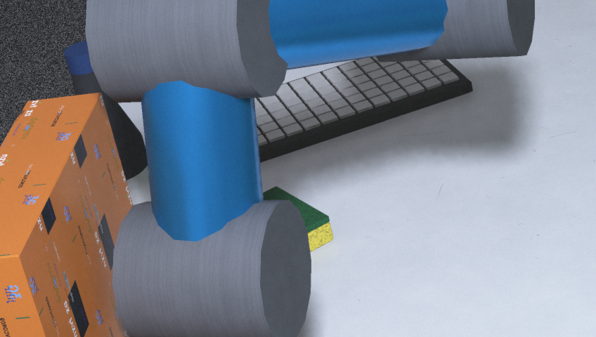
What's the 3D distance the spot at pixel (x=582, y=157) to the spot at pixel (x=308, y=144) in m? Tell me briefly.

Approximately 0.28 meters.

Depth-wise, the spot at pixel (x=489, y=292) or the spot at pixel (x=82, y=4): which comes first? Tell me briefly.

Closer: the spot at pixel (x=489, y=292)

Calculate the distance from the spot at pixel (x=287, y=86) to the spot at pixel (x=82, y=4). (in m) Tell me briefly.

Estimated: 2.12 meters.

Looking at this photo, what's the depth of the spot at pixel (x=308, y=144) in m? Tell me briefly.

1.63 meters or so.

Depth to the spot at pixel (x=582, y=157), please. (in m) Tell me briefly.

Around 1.51 meters.

